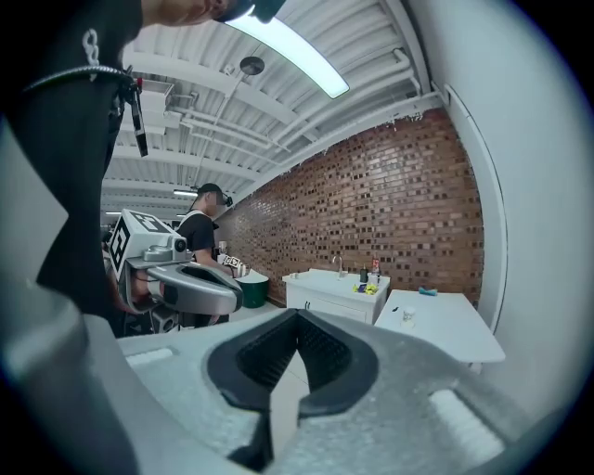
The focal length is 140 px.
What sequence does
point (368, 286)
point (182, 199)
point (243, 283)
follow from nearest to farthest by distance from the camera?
point (368, 286) → point (243, 283) → point (182, 199)

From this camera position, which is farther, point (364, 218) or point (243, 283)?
point (243, 283)

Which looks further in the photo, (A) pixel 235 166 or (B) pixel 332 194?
(A) pixel 235 166

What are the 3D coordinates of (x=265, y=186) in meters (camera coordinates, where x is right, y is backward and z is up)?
(-0.686, -2.827, 1.090)

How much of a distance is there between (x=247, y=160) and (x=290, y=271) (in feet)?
8.05

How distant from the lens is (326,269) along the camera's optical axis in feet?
5.66

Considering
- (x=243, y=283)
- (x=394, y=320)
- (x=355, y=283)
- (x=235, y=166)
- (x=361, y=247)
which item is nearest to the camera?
(x=394, y=320)

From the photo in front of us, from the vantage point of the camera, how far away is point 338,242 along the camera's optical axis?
161.7 centimetres

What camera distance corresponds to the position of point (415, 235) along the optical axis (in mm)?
1036

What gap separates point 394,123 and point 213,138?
2.23 meters

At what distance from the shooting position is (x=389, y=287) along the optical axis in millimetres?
1181

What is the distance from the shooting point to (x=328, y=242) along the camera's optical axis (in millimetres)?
1720

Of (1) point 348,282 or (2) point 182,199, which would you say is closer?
(1) point 348,282

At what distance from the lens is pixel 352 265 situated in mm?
1479

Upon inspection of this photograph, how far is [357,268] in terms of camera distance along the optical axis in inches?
56.46

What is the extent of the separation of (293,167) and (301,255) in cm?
146.7

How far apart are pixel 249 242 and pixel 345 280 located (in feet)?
8.55

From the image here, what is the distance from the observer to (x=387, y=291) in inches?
46.45

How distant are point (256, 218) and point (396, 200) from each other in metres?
2.68

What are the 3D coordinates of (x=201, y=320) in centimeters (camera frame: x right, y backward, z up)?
(-10.4, -12.1, -9.0)

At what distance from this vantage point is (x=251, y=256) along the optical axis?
10.502 feet

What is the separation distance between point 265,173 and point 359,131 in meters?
2.08

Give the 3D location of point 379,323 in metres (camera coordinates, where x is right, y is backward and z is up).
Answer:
(0.421, -0.602, -0.449)
